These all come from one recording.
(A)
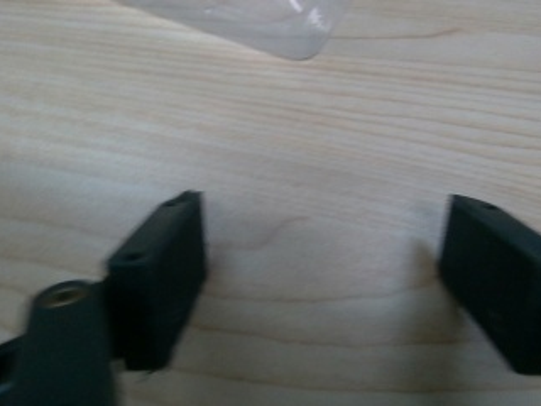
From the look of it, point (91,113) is 0.133 metres from the camera.
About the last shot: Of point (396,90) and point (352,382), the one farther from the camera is point (396,90).
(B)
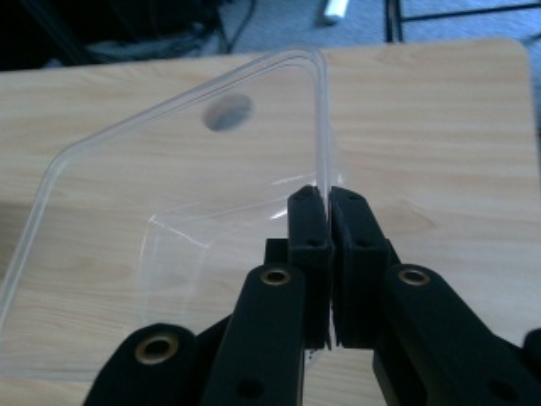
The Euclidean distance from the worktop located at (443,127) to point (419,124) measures 0.017 metres.
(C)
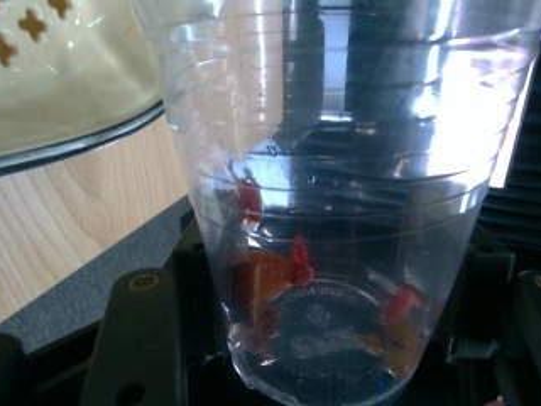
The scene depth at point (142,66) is 0.113 metres.
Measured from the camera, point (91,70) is 0.107 metres away.
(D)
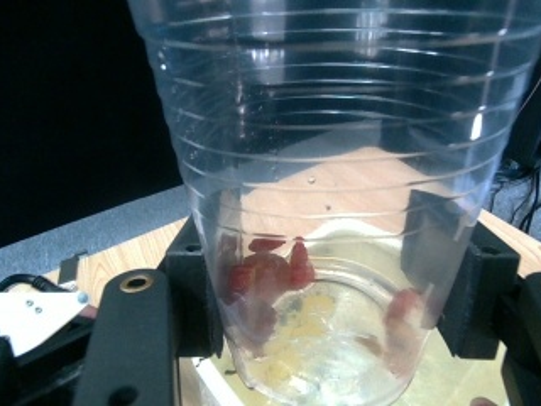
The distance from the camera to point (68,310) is 0.242 metres.
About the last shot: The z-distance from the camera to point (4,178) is 1.072 metres.
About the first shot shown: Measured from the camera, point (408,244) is 0.106 metres away.
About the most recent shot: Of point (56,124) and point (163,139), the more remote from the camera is point (163,139).
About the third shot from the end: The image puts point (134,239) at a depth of 0.300 metres.
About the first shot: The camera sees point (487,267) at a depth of 0.072 metres.
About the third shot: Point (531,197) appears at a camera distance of 2.383 metres.
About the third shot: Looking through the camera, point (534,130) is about 2.286 metres away.
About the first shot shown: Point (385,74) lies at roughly 0.137 metres from the camera.
